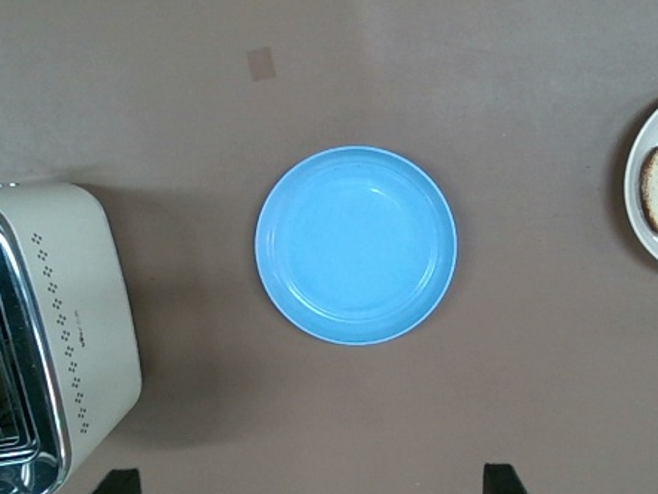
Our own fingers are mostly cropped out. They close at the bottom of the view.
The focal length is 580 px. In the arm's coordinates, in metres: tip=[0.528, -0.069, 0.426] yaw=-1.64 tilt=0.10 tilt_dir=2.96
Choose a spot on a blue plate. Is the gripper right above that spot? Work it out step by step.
Blue plate: pixel (356, 238)
Where the gripper would land: (347, 244)
Offset right in the image ~ 0.010 m
Offset up in the image ~ 0.006 m
Image right, in the arm's axes = (cos(yaw), sin(yaw)) = (cos(-1.64), sin(-1.64)) = (-0.069, -0.998)
Image up, in the arm's axes = (-sin(yaw), cos(yaw)) = (0.998, -0.069)
Move = offset right * image right + offset up * image up = 0.010 * (-0.069, -0.998) + 0.006 * (0.998, -0.069) = (0.005, -0.010) m
New position = tip + move = (0.528, -0.069) + (0.005, -0.010) = (0.533, -0.079) m
Length of the move = sqrt(0.005**2 + (-0.010)**2) = 0.011 m
Lined up (within 0.02 m)? 0.011 < 0.02, so yes
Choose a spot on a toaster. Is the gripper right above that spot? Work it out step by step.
Toaster: pixel (2, 265)
Where the gripper would land: (347, 244)
Offset right in the image ~ -0.245 m
Offset up in the image ~ 0.017 m (as if seen from straight overhead; perspective puts the point's pixel below the landing spot)
Image right, in the arm's axes = (cos(yaw), sin(yaw)) = (cos(-1.64), sin(-1.64)) = (-0.069, -0.998)
Image up, in the arm's axes = (-sin(yaw), cos(yaw)) = (0.998, -0.069)
Move = offset right * image right + offset up * image up = -0.245 * (-0.069, -0.998) + 0.017 * (0.998, -0.069) = (0.034, 0.243) m
New position = tip + move = (0.528, -0.069) + (0.034, 0.243) = (0.562, 0.174) m
Length of the move = sqrt(0.034**2 + 0.243**2) = 0.245 m
Lined up (within 0.02 m)? 0.245 >= 0.02, so no
